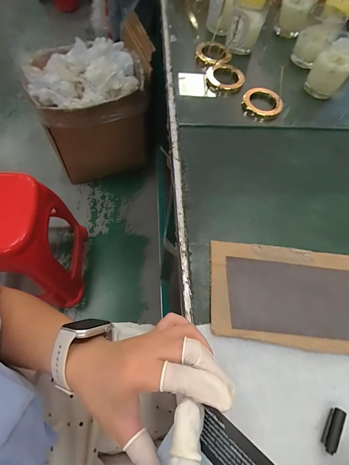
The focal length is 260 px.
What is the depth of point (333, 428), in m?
0.286
